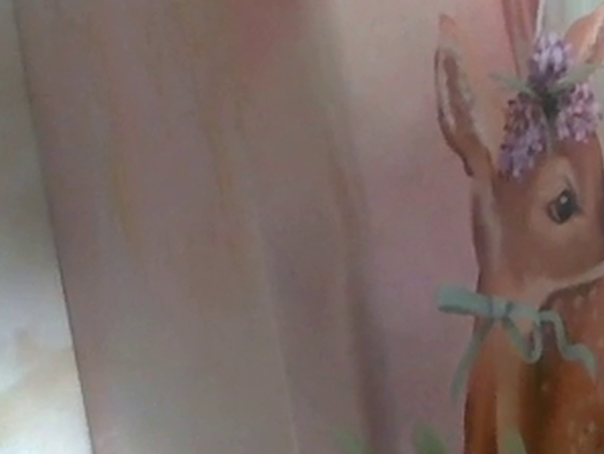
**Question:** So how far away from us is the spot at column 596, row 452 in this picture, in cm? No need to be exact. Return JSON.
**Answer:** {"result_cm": 9}

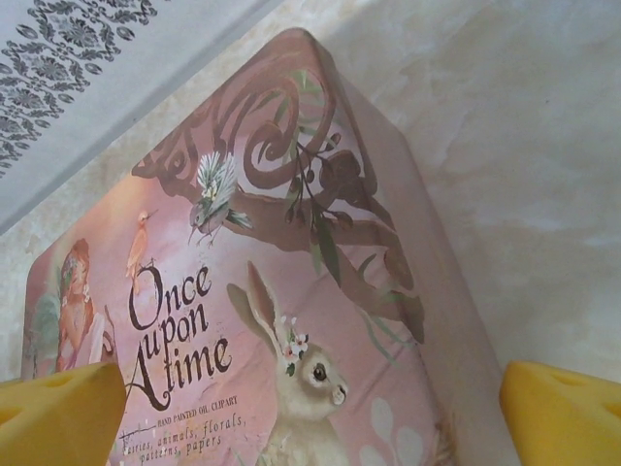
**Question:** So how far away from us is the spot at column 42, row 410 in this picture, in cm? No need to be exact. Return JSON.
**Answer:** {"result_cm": 7}

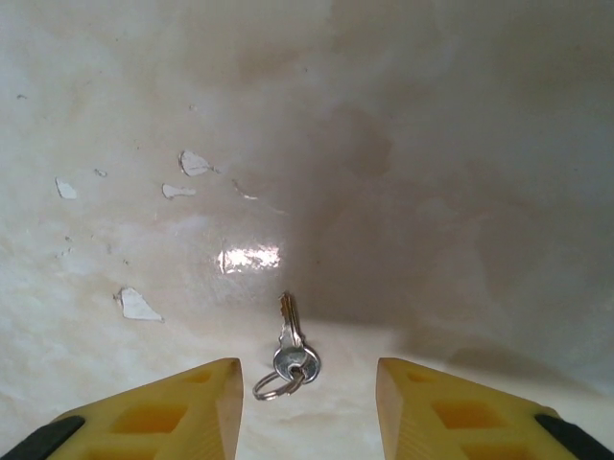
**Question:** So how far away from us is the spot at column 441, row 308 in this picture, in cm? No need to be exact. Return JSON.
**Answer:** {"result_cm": 9}

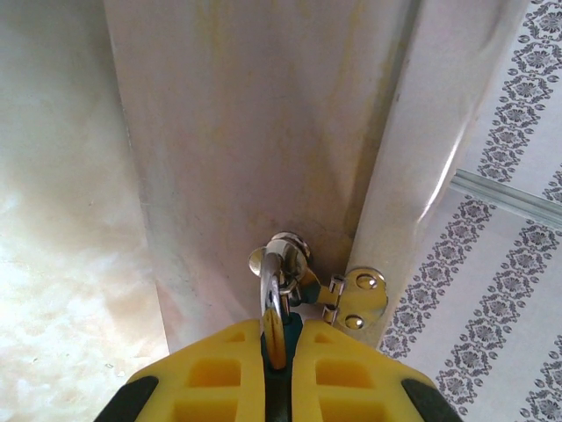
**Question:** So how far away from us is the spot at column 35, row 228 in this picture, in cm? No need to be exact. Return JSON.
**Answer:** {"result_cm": 14}

